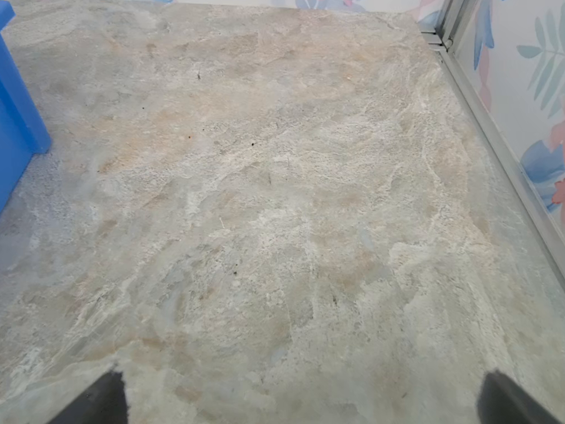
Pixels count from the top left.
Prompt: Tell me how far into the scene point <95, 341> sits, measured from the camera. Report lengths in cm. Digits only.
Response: 26.4

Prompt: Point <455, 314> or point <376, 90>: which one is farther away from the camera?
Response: point <376, 90>

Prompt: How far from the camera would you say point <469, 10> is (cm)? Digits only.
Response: 51.3

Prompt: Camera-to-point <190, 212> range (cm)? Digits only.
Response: 32.2

